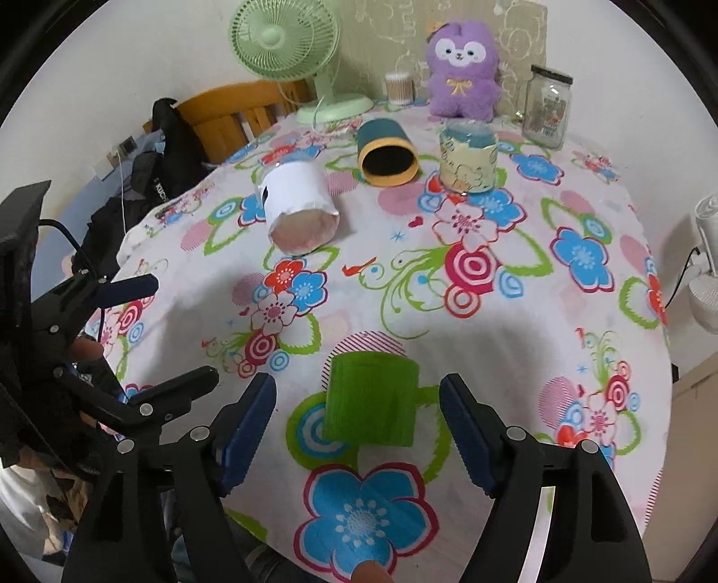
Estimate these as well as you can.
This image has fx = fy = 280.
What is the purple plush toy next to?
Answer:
The purple plush toy is next to a clear glass jar with a dark lid.
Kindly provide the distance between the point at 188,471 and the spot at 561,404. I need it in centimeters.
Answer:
20.9 cm
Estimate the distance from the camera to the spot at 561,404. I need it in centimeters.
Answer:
14.4 cm
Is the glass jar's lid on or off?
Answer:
The glass jar's lid is on.
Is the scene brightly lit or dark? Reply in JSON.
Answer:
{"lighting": "brightly lit"}
